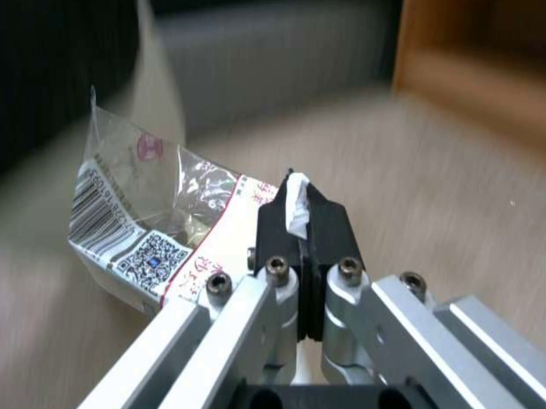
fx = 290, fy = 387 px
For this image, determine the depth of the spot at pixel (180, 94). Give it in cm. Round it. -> 53 cm.
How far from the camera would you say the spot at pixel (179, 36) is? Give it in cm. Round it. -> 50 cm.
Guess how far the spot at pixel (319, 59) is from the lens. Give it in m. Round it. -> 0.65 m.
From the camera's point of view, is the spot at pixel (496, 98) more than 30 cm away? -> Yes.
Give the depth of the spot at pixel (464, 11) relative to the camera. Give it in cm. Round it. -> 69 cm.
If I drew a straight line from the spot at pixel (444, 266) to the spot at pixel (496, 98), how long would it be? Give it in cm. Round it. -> 37 cm.
